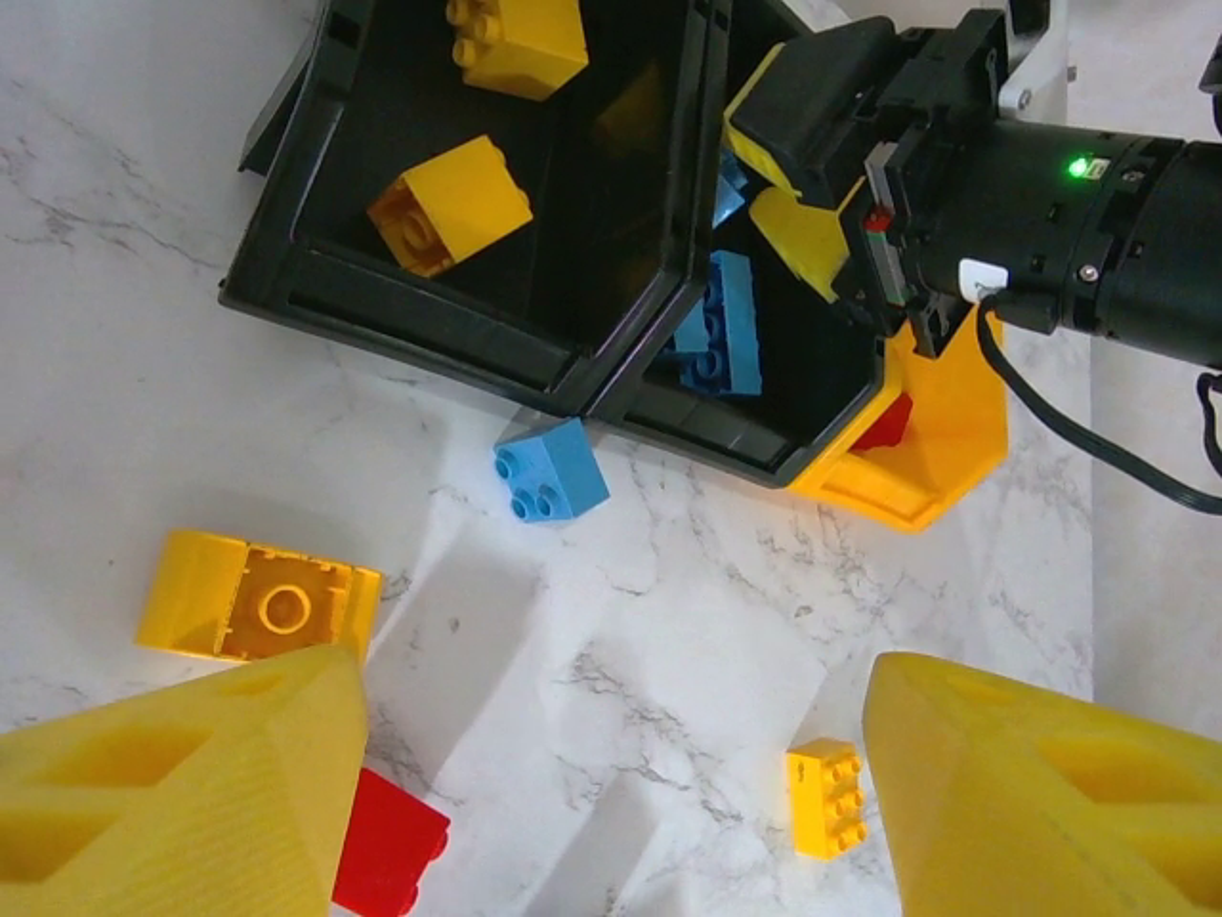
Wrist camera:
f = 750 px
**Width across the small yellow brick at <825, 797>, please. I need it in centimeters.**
Looks like 4 centimeters.

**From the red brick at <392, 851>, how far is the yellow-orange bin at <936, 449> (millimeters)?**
Straight line: 340 millimeters.

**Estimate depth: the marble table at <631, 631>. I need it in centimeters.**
Looks like 31 centimeters.

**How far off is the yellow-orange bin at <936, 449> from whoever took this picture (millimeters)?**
416 millimeters.

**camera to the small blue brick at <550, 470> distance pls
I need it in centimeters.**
That's 26 centimeters.

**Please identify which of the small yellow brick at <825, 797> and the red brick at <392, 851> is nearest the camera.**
That would be the red brick.

